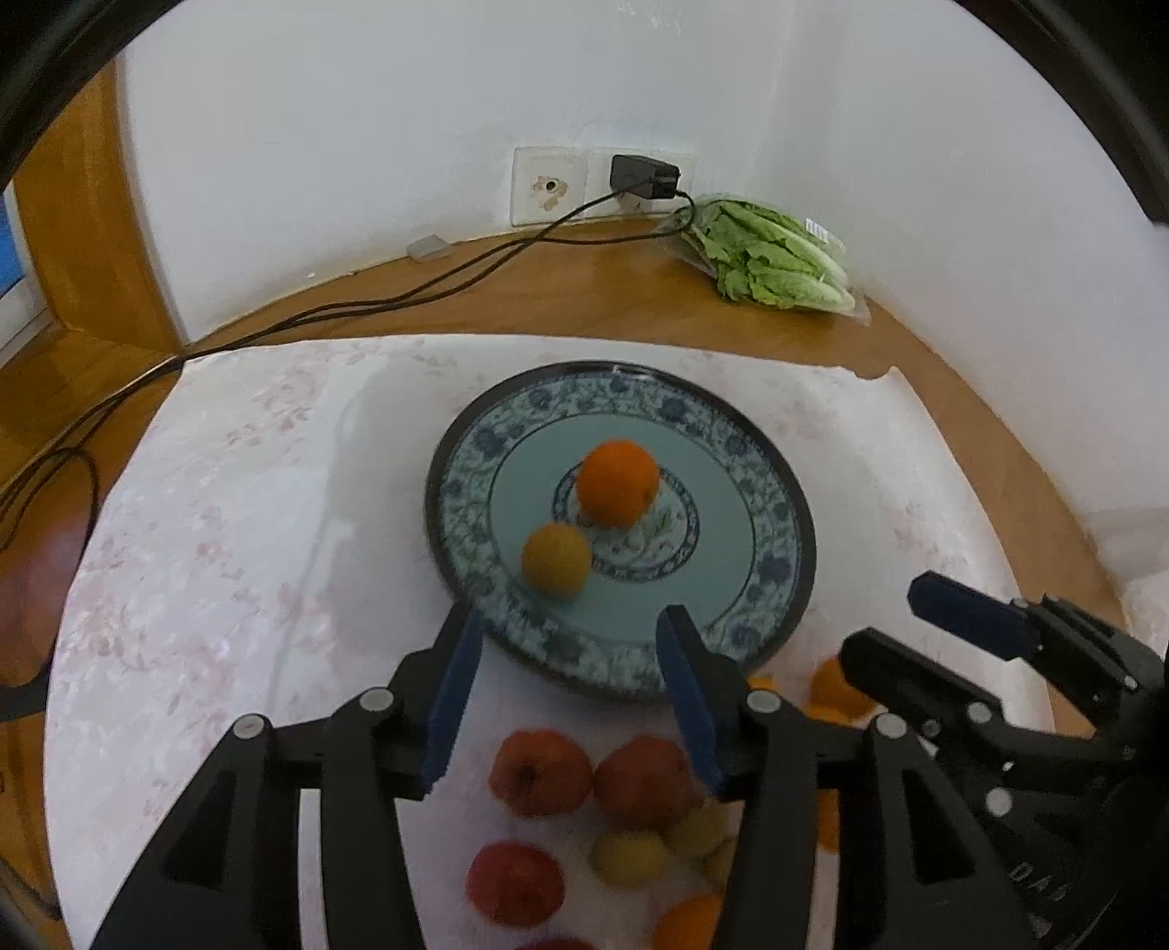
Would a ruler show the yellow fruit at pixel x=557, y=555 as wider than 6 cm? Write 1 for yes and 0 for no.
0
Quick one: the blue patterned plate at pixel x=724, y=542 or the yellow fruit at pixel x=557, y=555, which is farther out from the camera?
the blue patterned plate
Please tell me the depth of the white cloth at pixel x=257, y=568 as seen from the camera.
6.3 in
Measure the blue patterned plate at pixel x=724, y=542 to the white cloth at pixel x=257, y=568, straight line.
8.2 in
